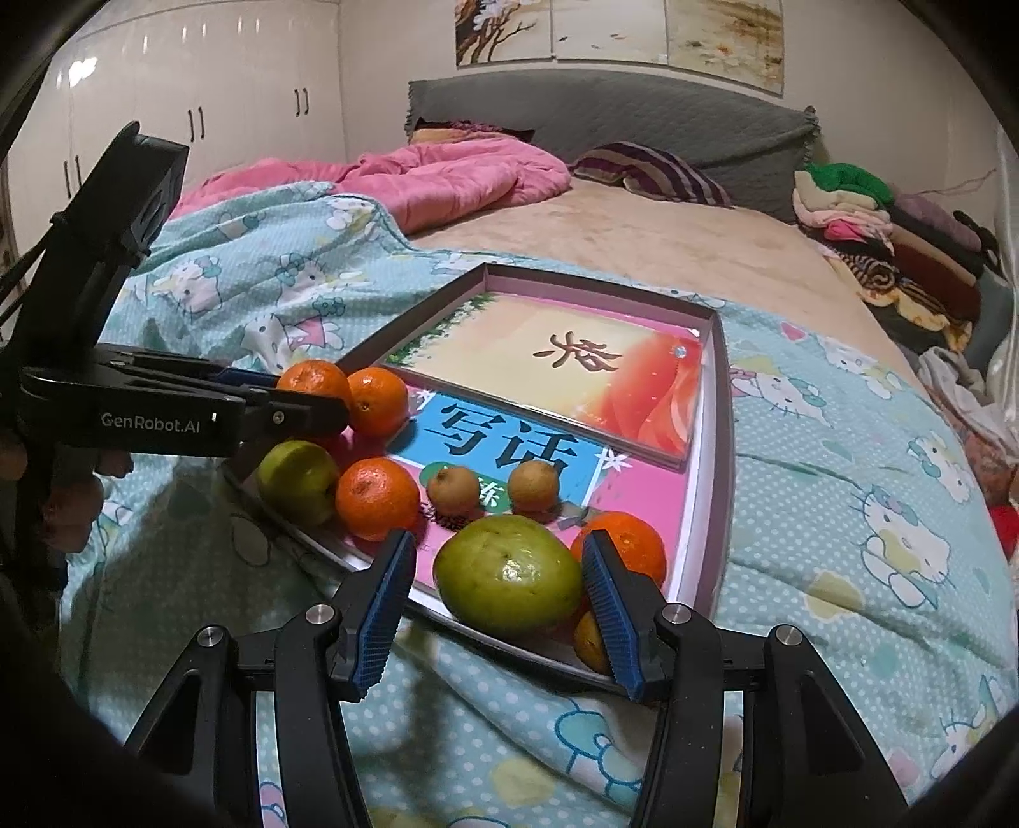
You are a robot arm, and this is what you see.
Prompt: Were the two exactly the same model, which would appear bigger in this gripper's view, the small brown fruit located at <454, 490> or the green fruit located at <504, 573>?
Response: the green fruit

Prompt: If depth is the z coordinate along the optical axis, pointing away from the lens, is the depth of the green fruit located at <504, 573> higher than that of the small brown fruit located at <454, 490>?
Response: no

